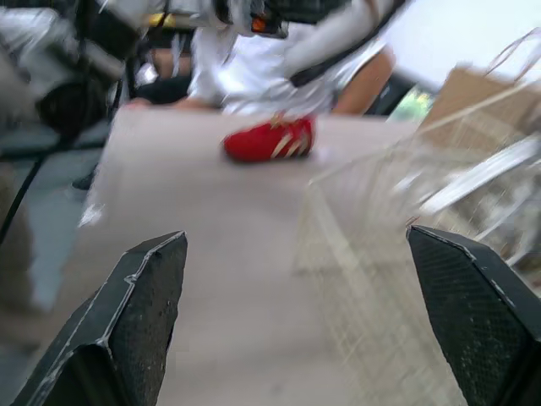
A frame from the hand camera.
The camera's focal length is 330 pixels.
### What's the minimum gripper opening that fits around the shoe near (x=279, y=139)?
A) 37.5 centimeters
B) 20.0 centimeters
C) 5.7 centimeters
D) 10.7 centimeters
C

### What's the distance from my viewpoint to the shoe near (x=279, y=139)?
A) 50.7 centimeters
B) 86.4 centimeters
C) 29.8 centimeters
A

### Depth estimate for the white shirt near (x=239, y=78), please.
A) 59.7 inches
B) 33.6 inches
B

